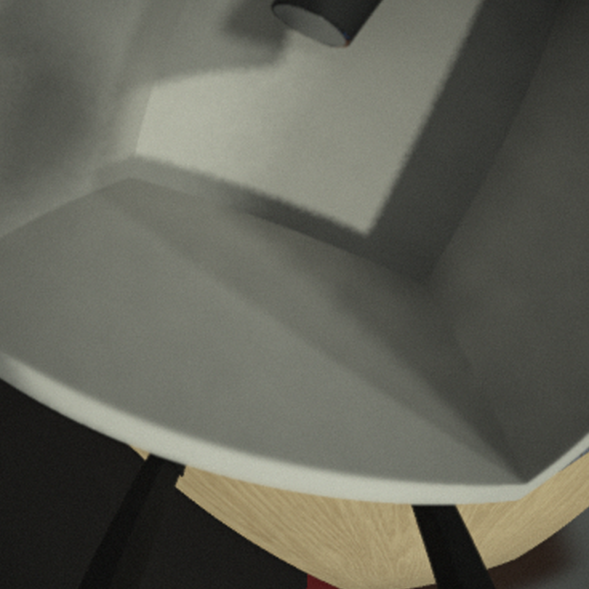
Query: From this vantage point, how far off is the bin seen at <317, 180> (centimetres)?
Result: It's about 8.2 centimetres away.
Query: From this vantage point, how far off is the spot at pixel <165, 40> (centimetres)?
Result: It's about 6.0 centimetres away.
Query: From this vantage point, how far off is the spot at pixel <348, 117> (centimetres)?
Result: It's about 7.3 centimetres away.
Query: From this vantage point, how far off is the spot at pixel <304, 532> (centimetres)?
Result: It's about 23.9 centimetres away.
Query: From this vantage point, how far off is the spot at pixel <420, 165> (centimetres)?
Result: It's about 7.8 centimetres away.
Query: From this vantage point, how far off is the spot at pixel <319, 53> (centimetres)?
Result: It's about 6.4 centimetres away.
